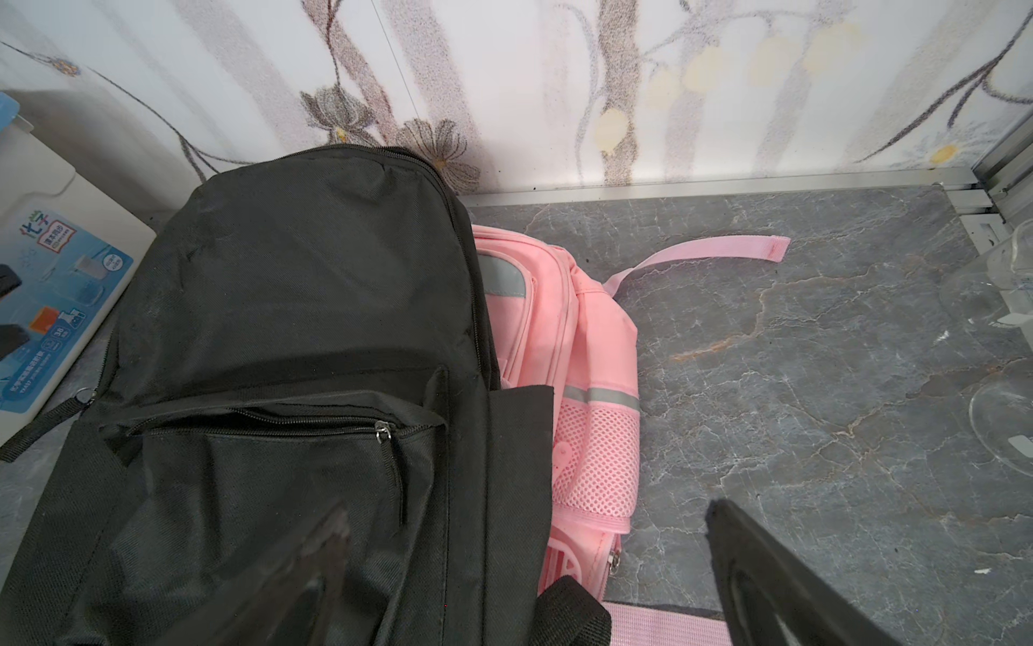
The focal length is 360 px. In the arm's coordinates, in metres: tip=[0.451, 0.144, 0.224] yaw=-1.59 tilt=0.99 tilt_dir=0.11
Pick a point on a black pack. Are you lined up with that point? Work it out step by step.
Black pack: pixel (291, 291)
Where the gripper would land, going straight down: (576, 531)
Gap right in the picture: about -0.204 m
Gap up in the picture: about 0.148 m
Picture right, in the arm's axes = (cos(yaw), sin(yaw)) = (cos(-1.59), sin(-1.59)) = (-0.019, -1.000)
Picture up, in the arm's axes = (-sin(yaw), cos(yaw)) = (1.000, -0.019)
Move = gap right * picture right + gap up * picture up = -0.204 * (-0.019, -1.000) + 0.148 * (1.000, -0.019) = (0.152, 0.201) m
New position = tip + move = (0.451, 0.144) + (0.152, 0.201) = (0.603, 0.345) m
Length of the move = sqrt(0.152^2 + 0.201^2) = 0.252 m
Lined up (within 0.02 m)? 0.252 >= 0.02, so no
